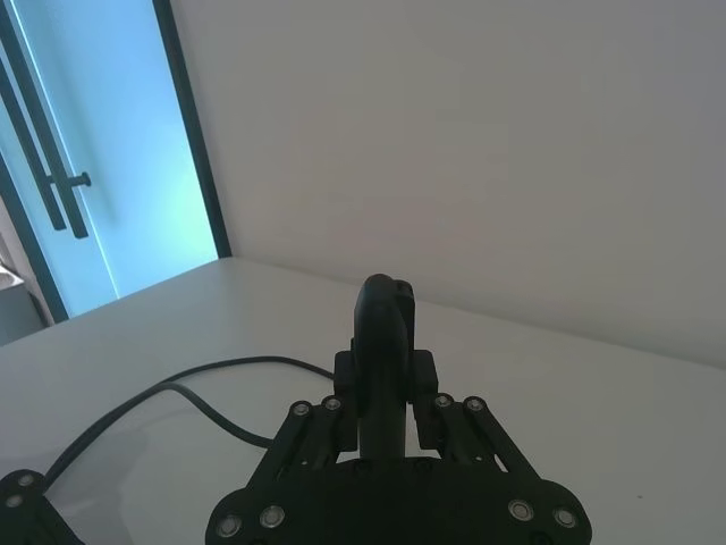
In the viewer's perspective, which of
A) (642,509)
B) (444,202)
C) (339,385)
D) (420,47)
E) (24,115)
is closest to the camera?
(339,385)

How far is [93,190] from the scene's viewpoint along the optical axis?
1169mm

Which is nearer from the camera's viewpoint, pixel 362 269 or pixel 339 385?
pixel 339 385

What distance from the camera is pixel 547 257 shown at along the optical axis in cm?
44.1

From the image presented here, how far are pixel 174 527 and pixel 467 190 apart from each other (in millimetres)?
386

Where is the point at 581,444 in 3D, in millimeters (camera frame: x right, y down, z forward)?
(149, 119, 305)

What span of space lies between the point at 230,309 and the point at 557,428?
38.4 cm

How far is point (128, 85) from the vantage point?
87.0 cm

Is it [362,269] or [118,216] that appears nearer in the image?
[362,269]

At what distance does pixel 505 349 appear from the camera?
412 mm

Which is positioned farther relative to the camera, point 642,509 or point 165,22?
point 165,22

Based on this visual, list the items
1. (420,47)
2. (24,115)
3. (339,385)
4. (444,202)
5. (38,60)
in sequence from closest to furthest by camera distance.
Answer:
(339,385) → (420,47) → (444,202) → (38,60) → (24,115)

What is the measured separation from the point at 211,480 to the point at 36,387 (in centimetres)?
25.6

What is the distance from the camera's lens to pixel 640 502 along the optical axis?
0.263m

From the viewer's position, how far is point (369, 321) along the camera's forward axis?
154mm

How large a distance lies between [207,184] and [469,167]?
0.458 meters

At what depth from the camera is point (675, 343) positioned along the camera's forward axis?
0.392 meters

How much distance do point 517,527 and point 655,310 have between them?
37.5 centimetres

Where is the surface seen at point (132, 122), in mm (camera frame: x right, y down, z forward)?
(-481, -311, 912)

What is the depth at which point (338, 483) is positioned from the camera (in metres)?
0.110

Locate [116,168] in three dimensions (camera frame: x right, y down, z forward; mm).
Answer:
(-584, -244, 1037)

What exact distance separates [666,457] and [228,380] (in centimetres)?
35.0

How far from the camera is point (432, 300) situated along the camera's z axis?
54.5 cm
